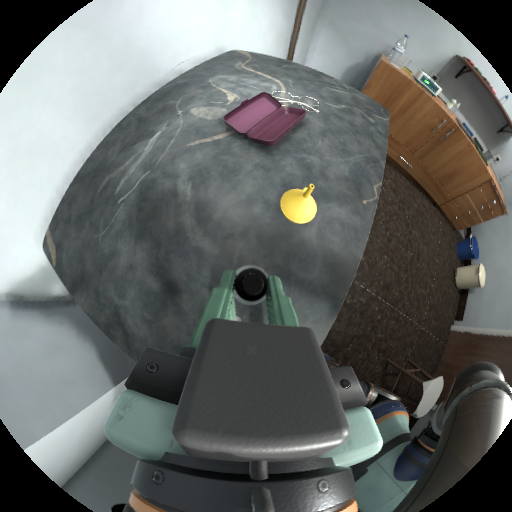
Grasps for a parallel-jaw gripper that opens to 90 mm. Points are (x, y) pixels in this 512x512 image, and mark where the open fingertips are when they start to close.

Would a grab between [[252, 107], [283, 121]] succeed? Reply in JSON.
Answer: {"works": false, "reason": "blocked"}

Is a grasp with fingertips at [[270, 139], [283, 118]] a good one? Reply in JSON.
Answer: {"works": false, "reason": "too_narrow"}

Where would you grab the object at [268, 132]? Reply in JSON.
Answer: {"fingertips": [[264, 117], [298, 133]]}

